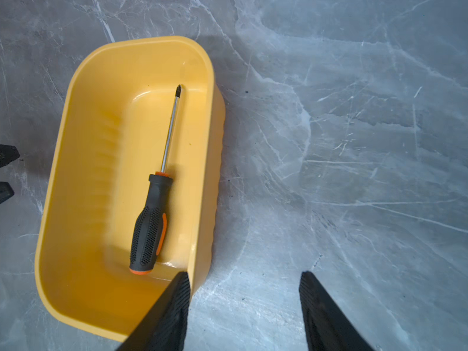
For the screwdriver near (150, 229), what's the left/right correction for the gripper (centimetres)?
left: 9.9 cm

The smooth yellow plastic bin near (126, 79): still ahead of the fingertips after they advance 10 cm in the direction they face? Write 1 for yes and 0 for no.
1

Along the gripper's forward direction, how far do the fingertips have left to the screwdriver near (150, 229) (centimetres)?
around 9.4 cm

The smooth yellow plastic bin near (126, 79) is on the left or the right of the end effector?
left

wrist camera vertical offset from the gripper axis to the smooth yellow plastic bin near (126, 79)
In centimetres, please.
up: 7.1 cm

